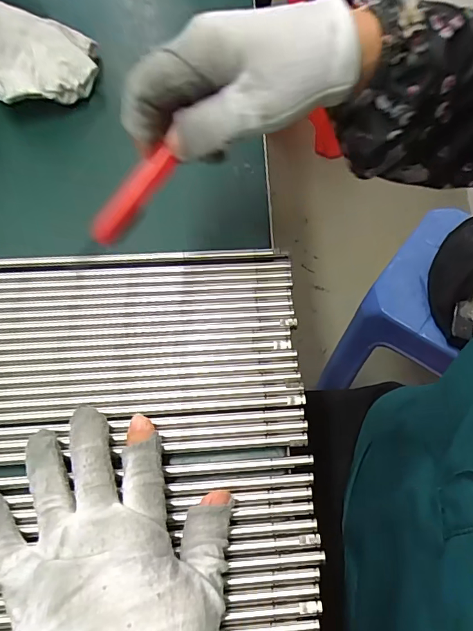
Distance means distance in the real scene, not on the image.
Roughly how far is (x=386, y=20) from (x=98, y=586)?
1.038 feet

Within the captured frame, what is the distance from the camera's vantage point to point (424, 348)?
0.665m

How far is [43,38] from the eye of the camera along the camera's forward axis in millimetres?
428

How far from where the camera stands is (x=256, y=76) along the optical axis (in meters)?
0.237

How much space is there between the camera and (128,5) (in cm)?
52.3

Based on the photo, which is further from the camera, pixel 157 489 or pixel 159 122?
pixel 159 122

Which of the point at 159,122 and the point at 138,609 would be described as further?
the point at 159,122

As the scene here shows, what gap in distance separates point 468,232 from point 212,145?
584 millimetres

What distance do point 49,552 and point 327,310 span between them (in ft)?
3.315

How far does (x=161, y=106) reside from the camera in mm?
257

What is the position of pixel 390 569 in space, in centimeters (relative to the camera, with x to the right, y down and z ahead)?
(9.1, 15.1, 23.7)

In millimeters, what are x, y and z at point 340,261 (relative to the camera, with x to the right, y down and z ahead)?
(292, -139, 1245)

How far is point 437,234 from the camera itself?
2.376ft

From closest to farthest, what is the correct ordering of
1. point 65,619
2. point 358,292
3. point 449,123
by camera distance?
point 65,619
point 449,123
point 358,292

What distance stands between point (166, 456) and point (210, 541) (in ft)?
0.206

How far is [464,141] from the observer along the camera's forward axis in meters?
0.305

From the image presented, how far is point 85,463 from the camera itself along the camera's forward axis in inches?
9.47

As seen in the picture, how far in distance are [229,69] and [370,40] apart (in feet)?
0.255

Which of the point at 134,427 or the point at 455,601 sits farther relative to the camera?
the point at 134,427

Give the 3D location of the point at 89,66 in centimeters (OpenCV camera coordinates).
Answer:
(-12.0, -20.4, 43.6)

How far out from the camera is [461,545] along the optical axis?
0.170 metres

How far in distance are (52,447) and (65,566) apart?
0.070m

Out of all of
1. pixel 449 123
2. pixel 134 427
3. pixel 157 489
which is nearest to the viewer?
pixel 157 489
